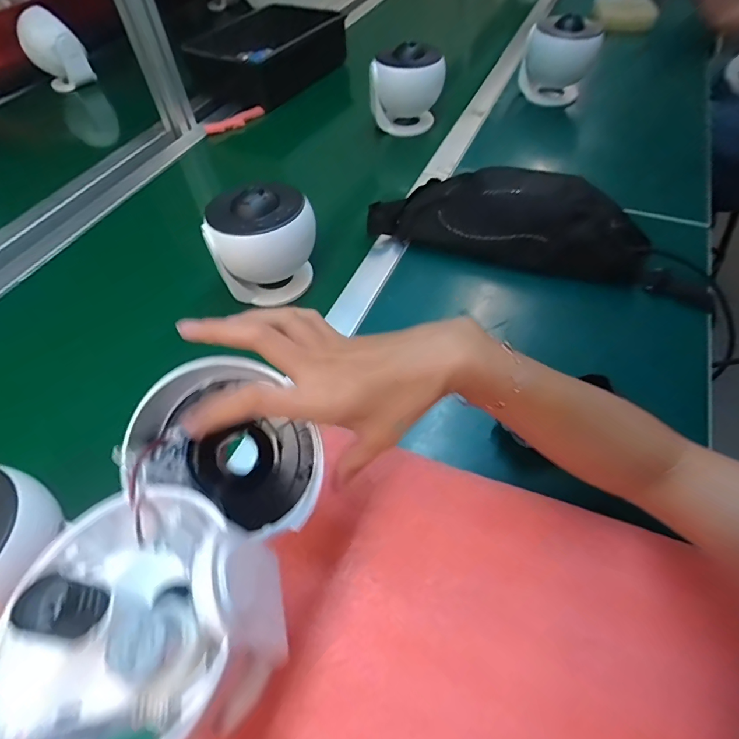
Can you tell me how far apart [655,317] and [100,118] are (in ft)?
3.900

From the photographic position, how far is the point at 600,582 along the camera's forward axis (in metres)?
0.318

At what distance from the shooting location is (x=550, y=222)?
0.497 meters

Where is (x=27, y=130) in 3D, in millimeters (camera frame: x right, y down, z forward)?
(-759, -531, 980)

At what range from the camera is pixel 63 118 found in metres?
1.019

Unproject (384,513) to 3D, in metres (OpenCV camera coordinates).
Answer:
(0.012, 0.116, 0.355)

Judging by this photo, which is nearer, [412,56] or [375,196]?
[412,56]

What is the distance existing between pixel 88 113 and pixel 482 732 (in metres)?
1.292

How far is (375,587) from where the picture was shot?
1.057 feet

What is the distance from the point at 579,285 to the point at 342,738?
0.473 meters

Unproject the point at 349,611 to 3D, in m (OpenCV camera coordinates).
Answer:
(-0.014, 0.171, 0.313)

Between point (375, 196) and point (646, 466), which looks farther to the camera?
point (375, 196)

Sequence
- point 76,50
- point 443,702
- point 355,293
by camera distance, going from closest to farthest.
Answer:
1. point 443,702
2. point 355,293
3. point 76,50

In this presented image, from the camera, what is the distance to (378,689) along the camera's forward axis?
0.940ft

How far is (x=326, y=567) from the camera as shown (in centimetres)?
32.9

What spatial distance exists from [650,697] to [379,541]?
0.192 meters

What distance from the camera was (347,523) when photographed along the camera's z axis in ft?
1.142

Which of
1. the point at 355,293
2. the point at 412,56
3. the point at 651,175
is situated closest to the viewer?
the point at 355,293

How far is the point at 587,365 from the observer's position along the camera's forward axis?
1.737ft

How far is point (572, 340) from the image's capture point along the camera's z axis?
20.69 inches

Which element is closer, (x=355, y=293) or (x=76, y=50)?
(x=355, y=293)

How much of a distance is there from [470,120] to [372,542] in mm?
743

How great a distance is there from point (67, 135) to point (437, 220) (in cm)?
98.9
